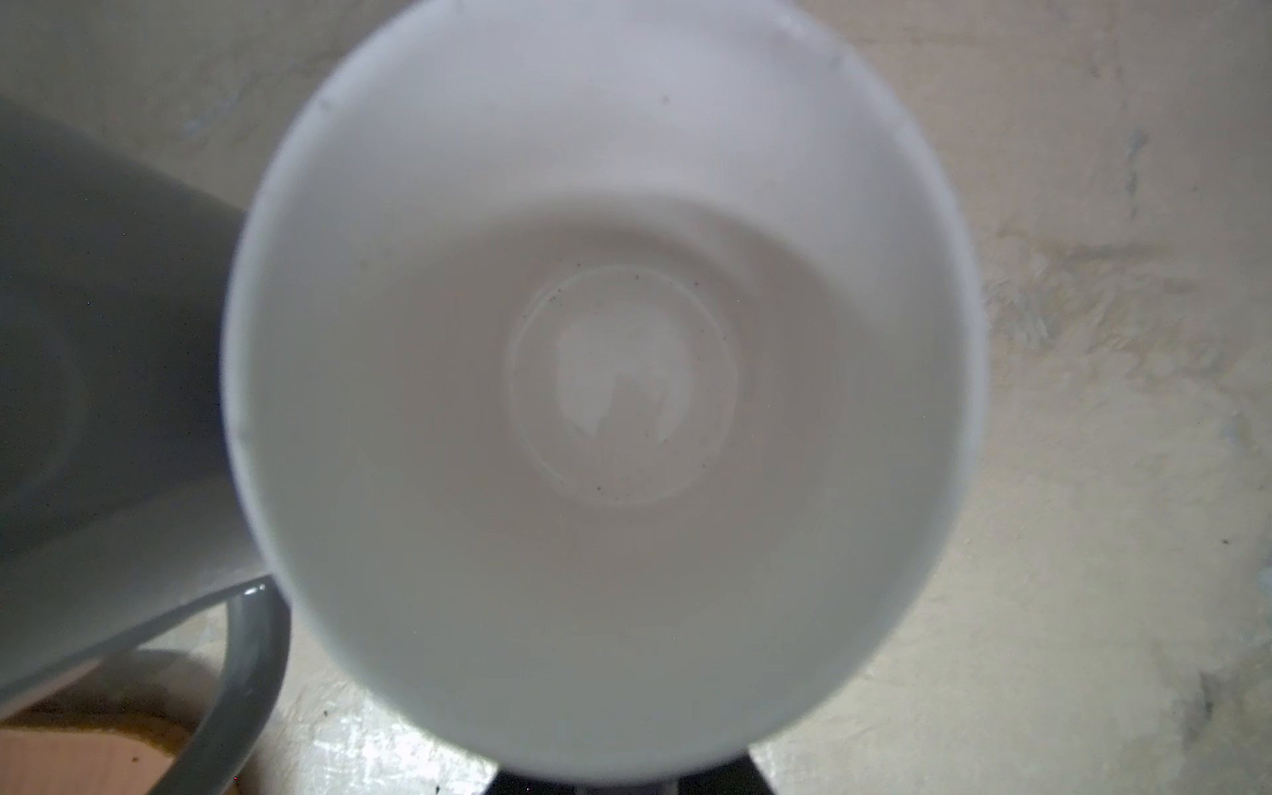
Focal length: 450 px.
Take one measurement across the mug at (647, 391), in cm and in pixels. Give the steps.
Real size ≈ 8.5 cm
Opposite edges: (222, 391), (984, 391)
Size in the image = 984 − 222 = 762 px
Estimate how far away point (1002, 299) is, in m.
0.135
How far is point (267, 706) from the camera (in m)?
0.103
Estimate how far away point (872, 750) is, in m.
0.137
